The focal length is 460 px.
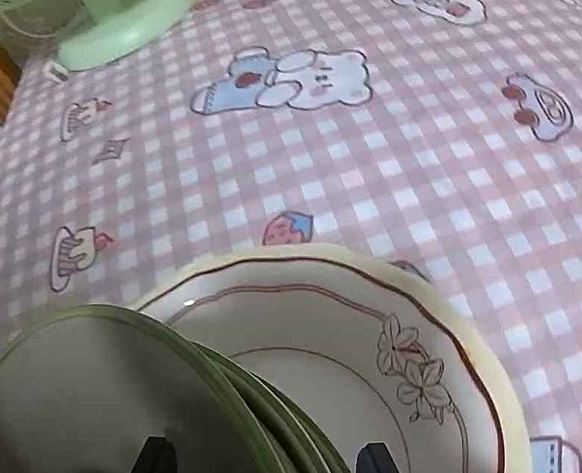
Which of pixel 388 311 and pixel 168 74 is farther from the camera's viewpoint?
pixel 168 74

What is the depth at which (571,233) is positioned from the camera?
223mm

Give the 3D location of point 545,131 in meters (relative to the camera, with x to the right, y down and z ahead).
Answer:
(0.165, -0.077, 0.264)

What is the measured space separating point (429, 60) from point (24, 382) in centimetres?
32.6

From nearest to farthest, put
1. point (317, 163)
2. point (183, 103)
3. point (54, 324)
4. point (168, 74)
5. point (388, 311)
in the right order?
point (54, 324) → point (388, 311) → point (317, 163) → point (183, 103) → point (168, 74)

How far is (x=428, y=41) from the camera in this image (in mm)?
332

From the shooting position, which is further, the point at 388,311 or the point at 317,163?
the point at 317,163

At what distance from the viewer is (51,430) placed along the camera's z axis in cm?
10.9

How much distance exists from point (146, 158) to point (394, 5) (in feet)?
0.827

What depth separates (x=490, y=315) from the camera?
20.9 centimetres

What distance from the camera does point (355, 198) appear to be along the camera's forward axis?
0.859 feet

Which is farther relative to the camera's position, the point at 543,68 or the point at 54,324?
the point at 543,68

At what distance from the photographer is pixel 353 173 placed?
0.891 ft

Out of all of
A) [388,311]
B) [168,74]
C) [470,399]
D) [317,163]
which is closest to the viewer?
[470,399]

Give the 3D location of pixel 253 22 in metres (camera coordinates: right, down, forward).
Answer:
(-0.031, -0.201, 0.393)

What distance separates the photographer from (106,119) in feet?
1.189

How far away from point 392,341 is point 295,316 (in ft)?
0.134

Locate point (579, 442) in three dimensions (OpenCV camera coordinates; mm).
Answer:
(137, 86, 166)

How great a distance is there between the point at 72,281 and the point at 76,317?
20.5cm

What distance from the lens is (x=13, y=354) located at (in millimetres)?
100

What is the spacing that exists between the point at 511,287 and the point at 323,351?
0.107 m

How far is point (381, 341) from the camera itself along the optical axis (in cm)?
16.8

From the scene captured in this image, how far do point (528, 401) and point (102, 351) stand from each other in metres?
0.184
